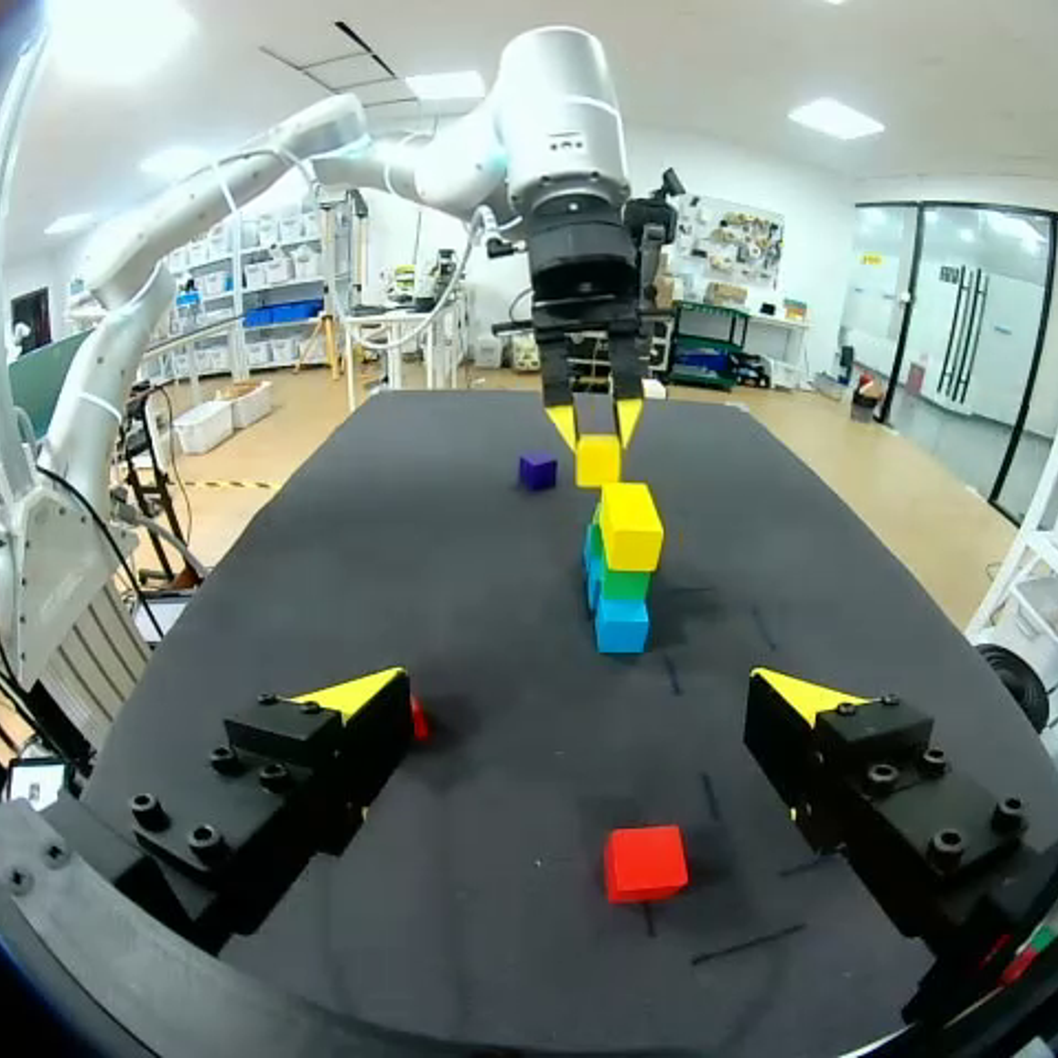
Operator: Suppose a depth sensor read the small purple cube located at x=534, y=468 as exactly as far away as the blue cube located at x=622, y=622, and the reading for the blue cube located at x=622, y=622 was accurate. Was the reading for the small purple cube located at x=534, y=468 too high or too low? Format: JSON
Robot: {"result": "too low"}
Operator: Measuring in pixels up from the bottom edge of the photo, is the blue cube located at x=622, y=622 at a greater height than the red cube located at x=649, y=869? Format: JSON
Robot: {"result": "yes"}
